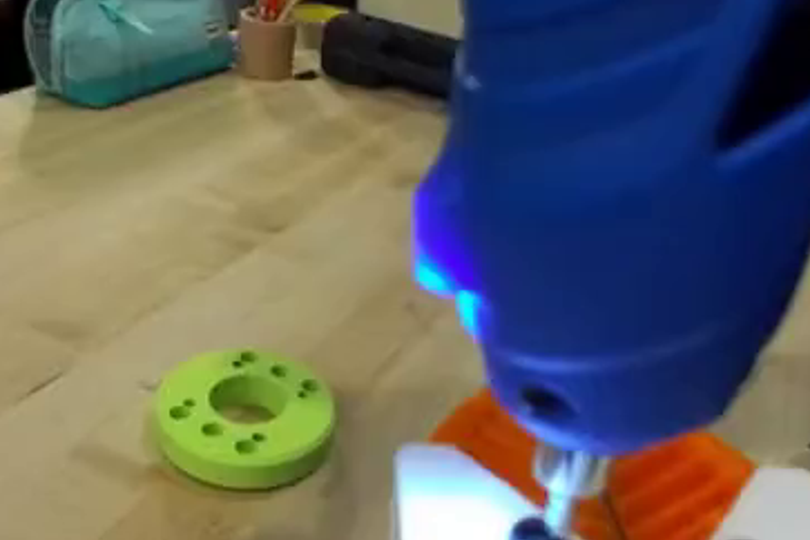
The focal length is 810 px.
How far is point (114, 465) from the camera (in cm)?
38.5
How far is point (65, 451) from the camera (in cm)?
38.8
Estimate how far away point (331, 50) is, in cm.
88.3
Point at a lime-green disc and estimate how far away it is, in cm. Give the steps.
Location: (244, 409)
Edge pixels: (152, 418), (333, 418)
Apparent size = 333 - 152 = 181 px
Actual size ≈ 8.7 cm
Depth = focal length · actual size / apparent size = 810 · 8.7 / 181 = 38.9 cm
